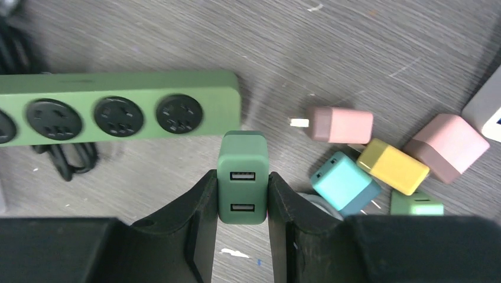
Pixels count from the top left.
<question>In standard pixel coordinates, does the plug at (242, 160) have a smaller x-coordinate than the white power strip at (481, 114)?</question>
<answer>yes</answer>
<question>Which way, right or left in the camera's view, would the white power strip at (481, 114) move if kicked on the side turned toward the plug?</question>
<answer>right</answer>
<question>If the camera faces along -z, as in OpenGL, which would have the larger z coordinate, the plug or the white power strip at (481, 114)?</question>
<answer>the plug</answer>
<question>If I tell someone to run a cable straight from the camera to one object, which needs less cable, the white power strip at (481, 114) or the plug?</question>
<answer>the plug</answer>
